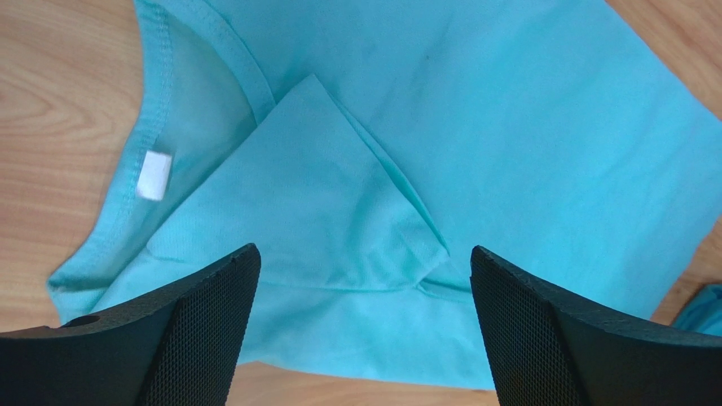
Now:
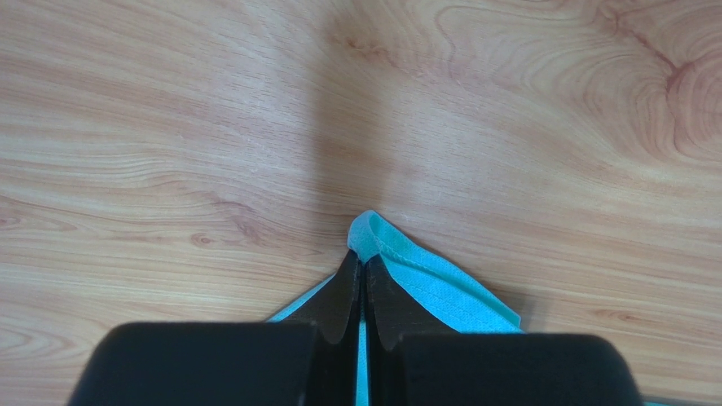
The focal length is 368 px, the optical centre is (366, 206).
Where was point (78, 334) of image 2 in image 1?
[105, 110]
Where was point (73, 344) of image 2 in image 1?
[93, 123]
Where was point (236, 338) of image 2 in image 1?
on the gripper
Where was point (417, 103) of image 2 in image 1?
out of view
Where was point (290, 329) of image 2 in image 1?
on the gripper
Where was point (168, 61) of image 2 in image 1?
out of view
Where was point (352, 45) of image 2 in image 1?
out of view
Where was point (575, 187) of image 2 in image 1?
[481, 33]
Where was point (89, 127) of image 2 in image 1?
out of view
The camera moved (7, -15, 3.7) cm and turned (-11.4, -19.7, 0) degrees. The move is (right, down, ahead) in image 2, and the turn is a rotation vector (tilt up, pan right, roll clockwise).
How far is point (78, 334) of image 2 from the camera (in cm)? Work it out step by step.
Same point in image 1: (105, 110)
Lens distortion: small
Without the rotation = (105, 110) rotated by (11.4, 19.7, 0) degrees = (253, 49)
Parallax in y = 49 - 334 = -285 px
Pixels from centre = 49 - 206 = -157 px
Depth = (focal length · move down - pixels from centre · move ahead) / parallax = (368 · (-15) - (-157) · 3.7) / (-285) = (-5520 - (-580.9)) / (-285) = -4939.1 / (-285) = 17.3 cm
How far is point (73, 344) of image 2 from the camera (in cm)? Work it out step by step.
Same point in image 1: (93, 123)
Lens distortion: small
Without the rotation = (93, 123) rotated by (11.4, 19.7, 0) degrees = (245, 62)
Parallax in y = 62 - 344 = -282 px
Pixels from centre = 62 - 206 = -144 px
Depth = (focal length · move down - pixels from centre · move ahead) / parallax = (368 · (-15) - (-144) · 3.7) / (-282) = (-5520 - (-532.8)) / (-282) = -4987.2 / (-282) = 17.7 cm
